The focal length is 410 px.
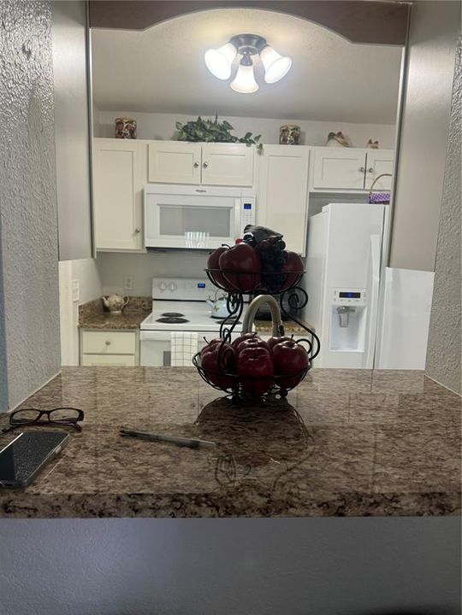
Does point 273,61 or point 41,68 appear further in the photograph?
point 273,61

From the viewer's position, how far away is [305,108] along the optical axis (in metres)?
2.89

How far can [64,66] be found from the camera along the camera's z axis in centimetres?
101

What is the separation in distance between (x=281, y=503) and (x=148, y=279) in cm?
290

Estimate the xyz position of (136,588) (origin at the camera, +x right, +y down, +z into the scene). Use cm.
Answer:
(-20, 59, 85)

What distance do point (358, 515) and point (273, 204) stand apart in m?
2.58

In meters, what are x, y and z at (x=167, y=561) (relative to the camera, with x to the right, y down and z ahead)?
(-0.13, 0.52, 0.85)

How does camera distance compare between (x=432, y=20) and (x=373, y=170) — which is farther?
(x=373, y=170)

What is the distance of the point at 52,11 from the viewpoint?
922mm

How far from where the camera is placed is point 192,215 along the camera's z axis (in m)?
2.78

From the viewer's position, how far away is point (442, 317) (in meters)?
0.94

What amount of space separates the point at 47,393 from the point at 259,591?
0.61m

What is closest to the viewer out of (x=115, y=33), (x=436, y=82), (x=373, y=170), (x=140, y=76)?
(x=436, y=82)

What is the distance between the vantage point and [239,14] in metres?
1.73

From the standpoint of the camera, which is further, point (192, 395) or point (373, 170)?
point (373, 170)

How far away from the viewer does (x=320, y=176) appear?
2898 mm

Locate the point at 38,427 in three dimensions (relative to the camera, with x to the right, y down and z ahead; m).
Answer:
(-0.32, 0.20, 0.69)

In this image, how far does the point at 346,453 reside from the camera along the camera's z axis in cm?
63

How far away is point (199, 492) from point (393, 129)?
3.34m

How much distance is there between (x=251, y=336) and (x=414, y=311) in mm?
1561

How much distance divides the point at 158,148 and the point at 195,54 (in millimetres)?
813

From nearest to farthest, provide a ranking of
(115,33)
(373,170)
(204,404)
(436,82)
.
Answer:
(204,404) → (436,82) → (115,33) → (373,170)

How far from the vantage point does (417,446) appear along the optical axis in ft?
2.16
